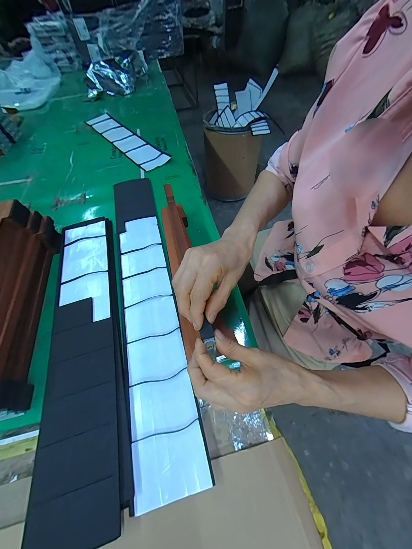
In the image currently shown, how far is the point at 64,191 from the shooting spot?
1.852 feet

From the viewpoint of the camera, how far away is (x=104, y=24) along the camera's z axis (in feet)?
3.65

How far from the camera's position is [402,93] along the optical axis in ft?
0.40

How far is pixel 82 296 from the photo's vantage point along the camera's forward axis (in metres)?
0.36

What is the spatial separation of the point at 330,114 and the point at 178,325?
32.7 cm

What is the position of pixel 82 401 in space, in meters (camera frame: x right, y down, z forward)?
(-0.166, 0.171, 0.270)

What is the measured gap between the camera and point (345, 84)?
18.0cm

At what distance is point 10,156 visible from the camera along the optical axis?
0.69 m

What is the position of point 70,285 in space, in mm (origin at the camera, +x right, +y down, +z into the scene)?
(-252, 20, 373)

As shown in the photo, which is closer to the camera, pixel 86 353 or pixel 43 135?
pixel 86 353

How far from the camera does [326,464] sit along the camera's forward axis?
0.73 metres

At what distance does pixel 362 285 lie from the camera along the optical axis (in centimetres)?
18.4

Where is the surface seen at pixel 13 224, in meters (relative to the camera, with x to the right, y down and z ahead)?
(-0.348, -0.091, 0.362)

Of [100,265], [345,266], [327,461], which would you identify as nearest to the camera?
[345,266]

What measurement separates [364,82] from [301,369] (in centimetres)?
26.9

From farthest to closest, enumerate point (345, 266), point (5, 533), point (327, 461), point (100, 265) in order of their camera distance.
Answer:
1. point (327, 461)
2. point (100, 265)
3. point (5, 533)
4. point (345, 266)

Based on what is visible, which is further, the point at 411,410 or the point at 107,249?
the point at 107,249

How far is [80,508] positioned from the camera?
0.21 m

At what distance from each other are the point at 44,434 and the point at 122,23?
1.93m

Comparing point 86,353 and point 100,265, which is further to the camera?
point 100,265

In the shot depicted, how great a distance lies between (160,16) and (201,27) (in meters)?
1.15

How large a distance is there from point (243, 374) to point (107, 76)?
1326 mm

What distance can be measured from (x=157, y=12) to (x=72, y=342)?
177.6cm
